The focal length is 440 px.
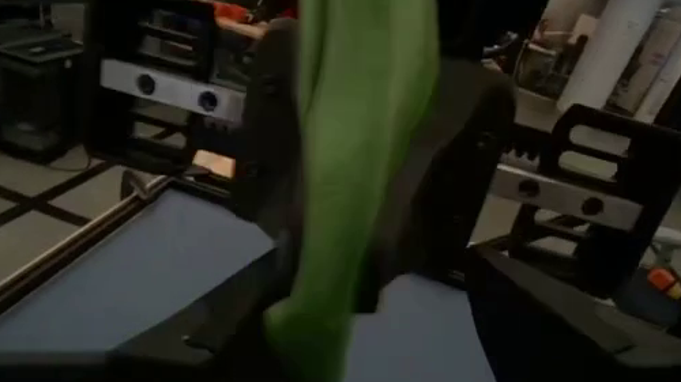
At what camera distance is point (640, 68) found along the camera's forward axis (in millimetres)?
4669

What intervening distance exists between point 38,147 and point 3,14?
5.289ft

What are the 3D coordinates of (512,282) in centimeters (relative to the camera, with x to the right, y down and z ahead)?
(3.3, 1.8, 8.4)

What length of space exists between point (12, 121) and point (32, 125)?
9.6 cm

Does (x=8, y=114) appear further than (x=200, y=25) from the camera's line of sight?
Yes

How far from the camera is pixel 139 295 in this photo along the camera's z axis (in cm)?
57.9

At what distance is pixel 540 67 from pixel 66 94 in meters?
4.564

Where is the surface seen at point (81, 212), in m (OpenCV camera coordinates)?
(-1.202, 0.101, 2.050)

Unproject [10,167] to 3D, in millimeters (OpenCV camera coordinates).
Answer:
(-1653, -116, 2213)

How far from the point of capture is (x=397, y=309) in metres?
0.689

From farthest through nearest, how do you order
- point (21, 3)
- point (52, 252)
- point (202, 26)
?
1. point (21, 3)
2. point (52, 252)
3. point (202, 26)

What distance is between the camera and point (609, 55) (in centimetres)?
460.9

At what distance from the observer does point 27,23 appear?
8.124 feet

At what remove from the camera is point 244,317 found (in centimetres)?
6.9

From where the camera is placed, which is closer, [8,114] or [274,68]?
[274,68]

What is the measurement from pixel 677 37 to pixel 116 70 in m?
5.827

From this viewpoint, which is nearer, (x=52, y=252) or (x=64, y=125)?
(x=52, y=252)

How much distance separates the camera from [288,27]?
11.8 cm

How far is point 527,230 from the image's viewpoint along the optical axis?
0.486 feet

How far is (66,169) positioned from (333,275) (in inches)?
105.71

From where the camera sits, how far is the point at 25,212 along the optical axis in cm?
195.3

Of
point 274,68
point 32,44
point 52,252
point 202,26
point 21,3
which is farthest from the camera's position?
point 21,3

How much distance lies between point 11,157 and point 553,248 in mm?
2799
